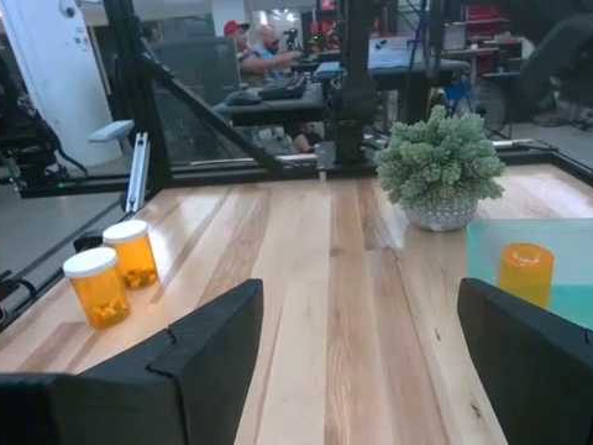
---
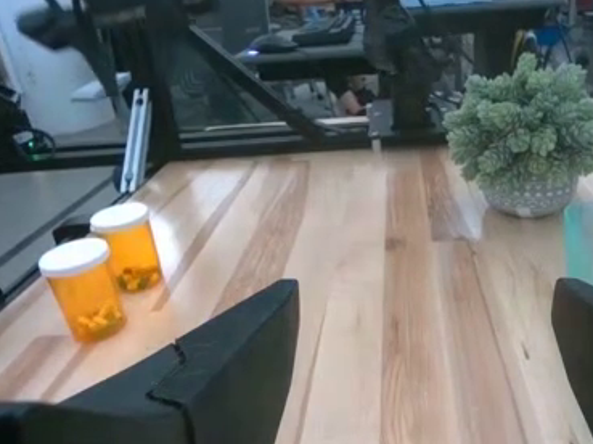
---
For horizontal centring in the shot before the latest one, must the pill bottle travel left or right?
right

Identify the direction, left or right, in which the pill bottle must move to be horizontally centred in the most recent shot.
right

